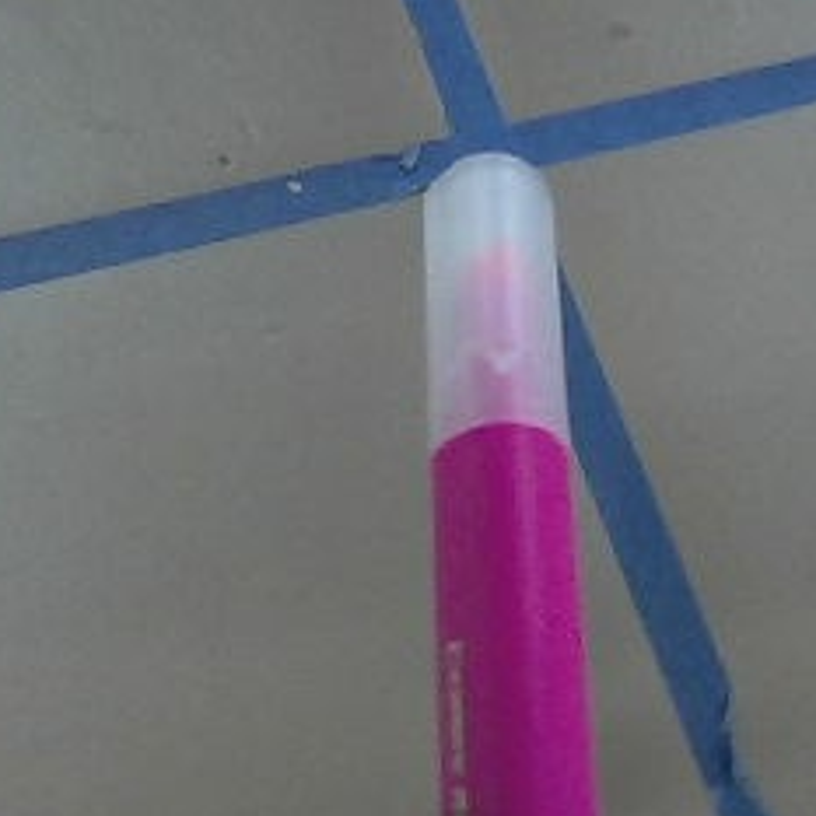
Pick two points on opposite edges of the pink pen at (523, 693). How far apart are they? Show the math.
Real size ≈ 1.5 cm
Edge pixels: (439, 698), (593, 689)
Apparent size = sqrt((593 - 439)^2 + (698 - 689)^2) = 154 px
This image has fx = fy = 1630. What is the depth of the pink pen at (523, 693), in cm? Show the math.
Distance from the camera = focal length * real size / apparent size = 1630 * 1.5 / 154 = 15.9 cm
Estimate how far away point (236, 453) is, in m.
0.263
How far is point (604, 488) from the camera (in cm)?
26.5
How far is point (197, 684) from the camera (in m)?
0.246
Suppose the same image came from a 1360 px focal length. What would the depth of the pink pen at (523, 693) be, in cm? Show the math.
Distance from the camera = focal length * real size / apparent size = 1360 * 1.5 / 154 = 13.2 cm
